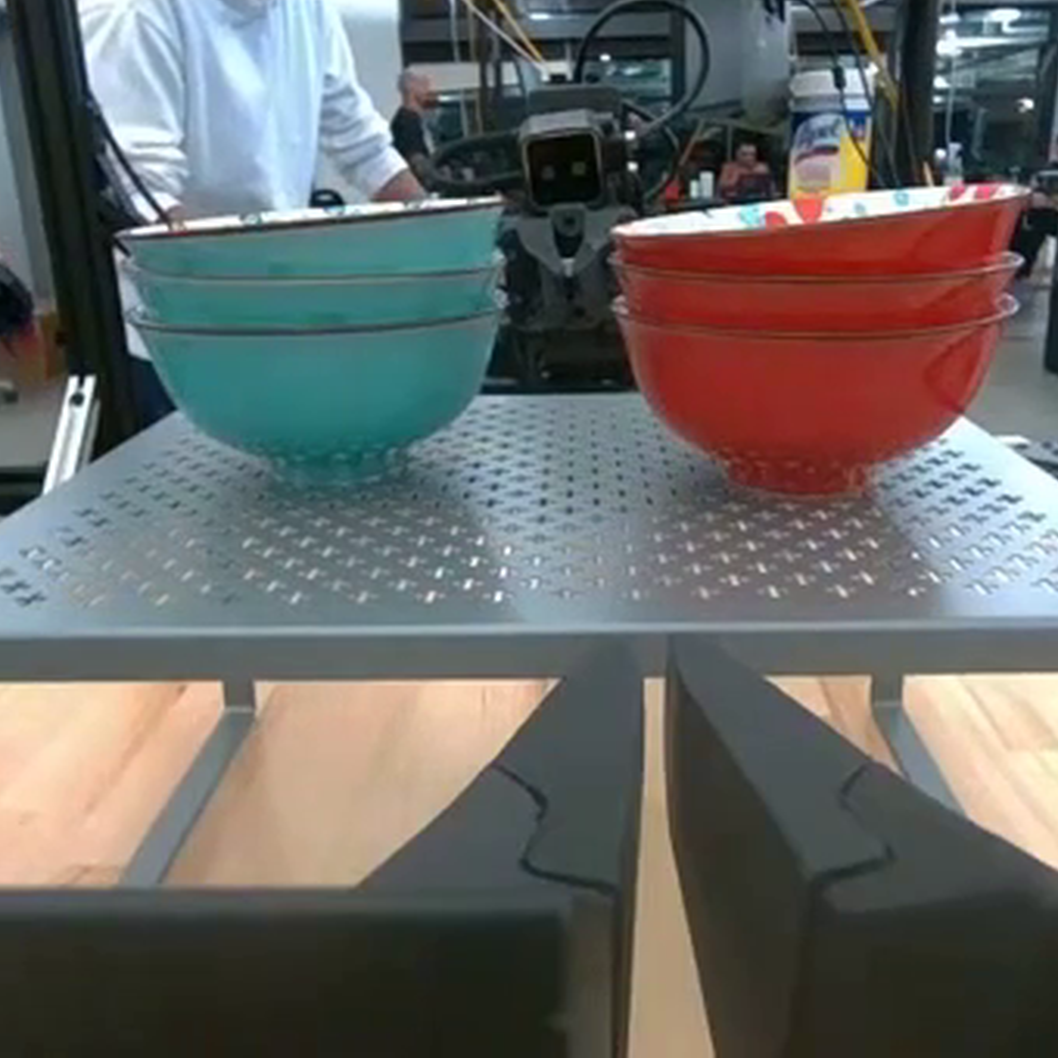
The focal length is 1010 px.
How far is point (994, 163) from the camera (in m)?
5.268
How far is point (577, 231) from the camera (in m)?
0.563
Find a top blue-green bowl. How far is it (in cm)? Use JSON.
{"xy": [384, 238], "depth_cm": 27.2}
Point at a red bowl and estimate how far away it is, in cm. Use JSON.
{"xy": [804, 406], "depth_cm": 26.2}
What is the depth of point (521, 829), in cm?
6.5
